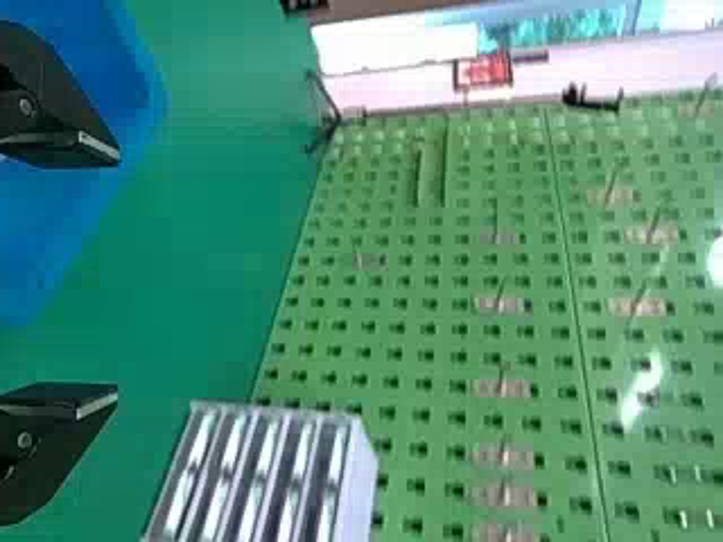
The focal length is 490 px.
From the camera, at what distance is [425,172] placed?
1051 mm

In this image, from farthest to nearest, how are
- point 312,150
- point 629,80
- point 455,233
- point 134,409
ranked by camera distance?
point 629,80
point 312,150
point 455,233
point 134,409

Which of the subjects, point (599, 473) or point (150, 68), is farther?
point (599, 473)

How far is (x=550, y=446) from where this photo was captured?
0.652m

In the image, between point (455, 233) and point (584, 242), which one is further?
point (455, 233)

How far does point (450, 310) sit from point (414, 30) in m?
2.380

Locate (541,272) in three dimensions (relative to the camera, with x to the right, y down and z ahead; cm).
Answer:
(29.8, 0.2, 83.5)

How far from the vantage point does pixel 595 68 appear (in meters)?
1.434

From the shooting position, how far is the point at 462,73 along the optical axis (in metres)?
1.562

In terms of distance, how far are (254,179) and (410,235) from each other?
0.315 m

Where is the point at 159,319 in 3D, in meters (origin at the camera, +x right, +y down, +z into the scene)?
(-0.234, 0.056, 0.549)

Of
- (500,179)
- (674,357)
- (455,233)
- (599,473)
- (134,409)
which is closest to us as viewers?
(134,409)

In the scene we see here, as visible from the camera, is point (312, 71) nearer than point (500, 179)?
No

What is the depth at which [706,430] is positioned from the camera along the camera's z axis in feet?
2.084

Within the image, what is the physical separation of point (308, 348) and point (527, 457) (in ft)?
1.206

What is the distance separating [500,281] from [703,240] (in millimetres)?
326

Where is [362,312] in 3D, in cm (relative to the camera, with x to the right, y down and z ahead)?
(0.1, 7.2, 84.3)

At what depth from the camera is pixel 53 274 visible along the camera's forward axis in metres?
0.292

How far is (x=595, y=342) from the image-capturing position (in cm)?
73.7

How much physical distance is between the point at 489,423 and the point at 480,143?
634mm

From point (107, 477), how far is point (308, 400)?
0.335m

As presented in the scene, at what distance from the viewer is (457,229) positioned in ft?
3.050

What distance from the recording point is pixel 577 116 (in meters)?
1.082
